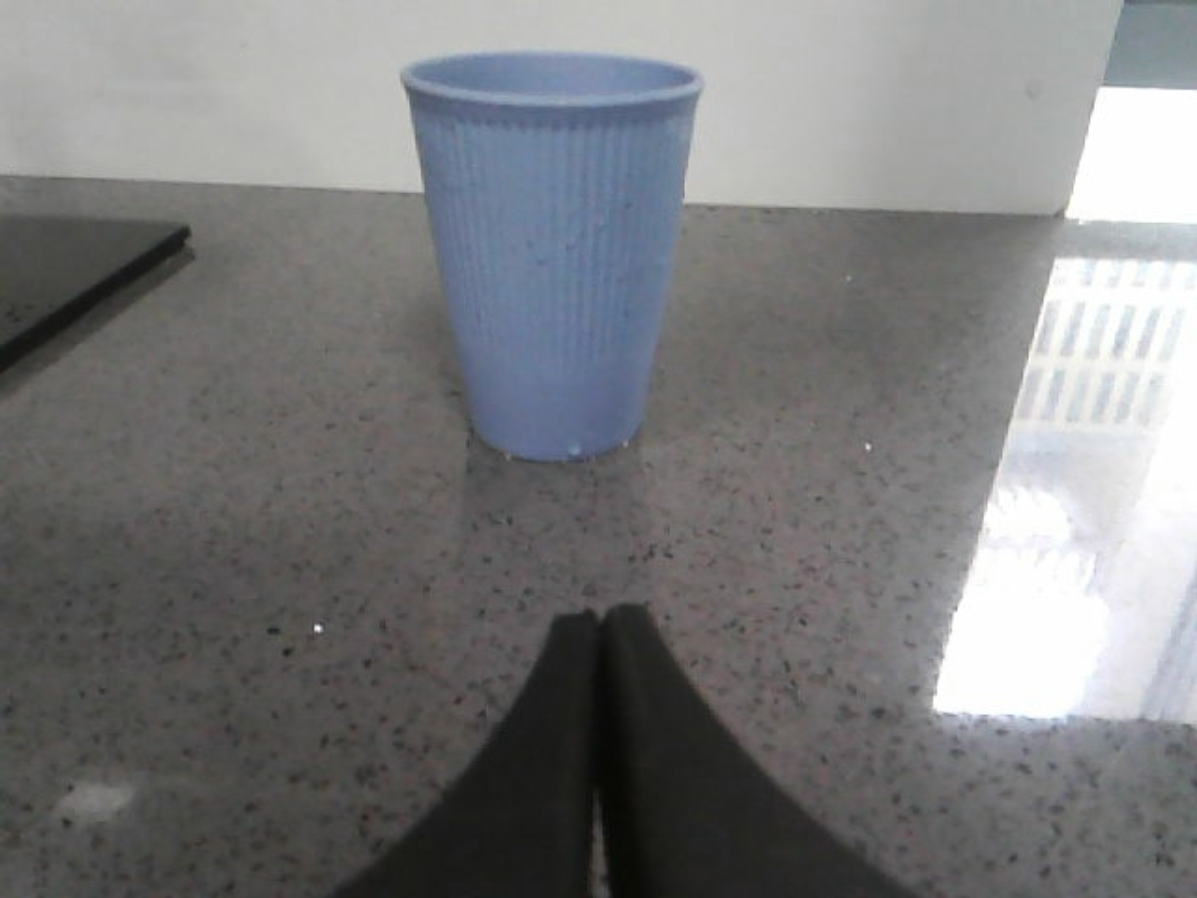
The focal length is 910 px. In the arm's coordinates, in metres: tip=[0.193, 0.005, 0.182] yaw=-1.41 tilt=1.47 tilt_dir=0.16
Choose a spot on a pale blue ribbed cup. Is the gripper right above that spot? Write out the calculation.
Pale blue ribbed cup: at (556, 253)
Spot straight below the gripper: below the picture
Offset right in the picture ~ -0.011 m
Offset up in the picture ~ 0.144 m
Picture right, in the arm's axes = (cos(yaw), sin(yaw)) = (cos(-1.41), sin(-1.41)) = (0.160, -0.987)
Picture up, in the arm's axes = (-sin(yaw), cos(yaw)) = (0.987, 0.160)
Move = offset right * picture right + offset up * picture up = -0.011 * (0.160, -0.987) + 0.144 * (0.987, 0.160) = (0.140, 0.034) m
Target = tip + move = (0.193, 0.005) + (0.140, 0.034) = (0.333, 0.039) m
Length of the move = sqrt(0.140**2 + 0.034**2) = 0.144 m
Lined up (within 0.02 m)? 0.144 >= 0.02, so no
